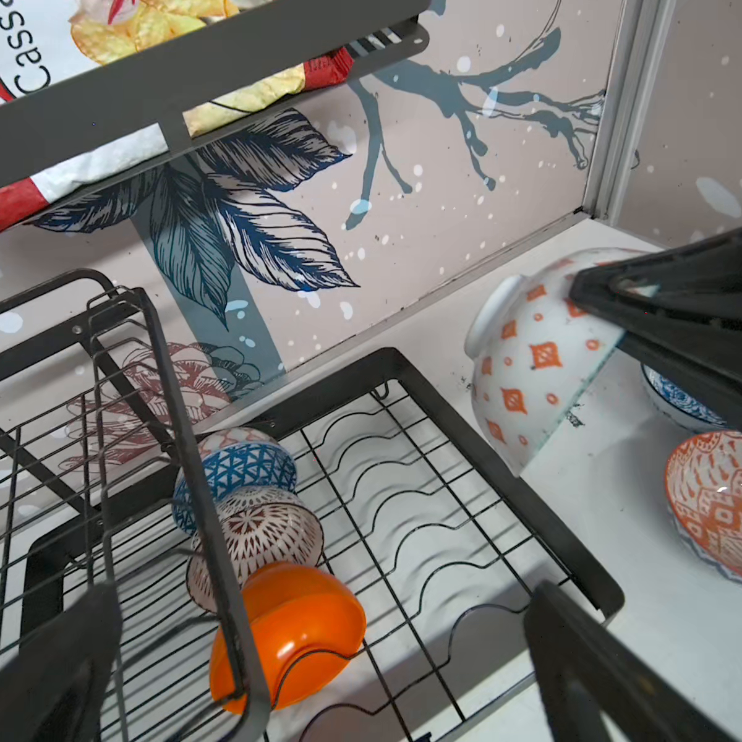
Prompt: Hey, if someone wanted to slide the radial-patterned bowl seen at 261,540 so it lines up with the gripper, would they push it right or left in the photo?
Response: right

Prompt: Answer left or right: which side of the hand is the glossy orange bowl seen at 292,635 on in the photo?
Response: left

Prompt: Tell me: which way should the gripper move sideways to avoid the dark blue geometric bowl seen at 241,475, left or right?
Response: right

